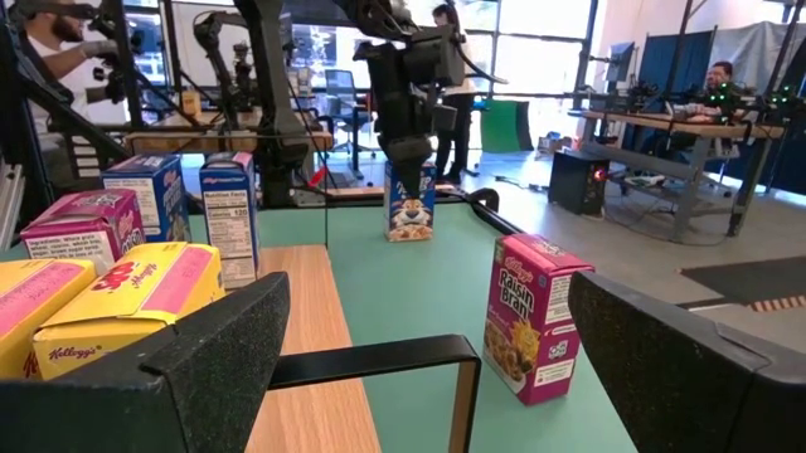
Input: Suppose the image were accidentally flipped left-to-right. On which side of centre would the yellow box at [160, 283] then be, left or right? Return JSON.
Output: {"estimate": "right"}
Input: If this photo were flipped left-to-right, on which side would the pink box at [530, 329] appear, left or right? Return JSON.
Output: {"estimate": "left"}
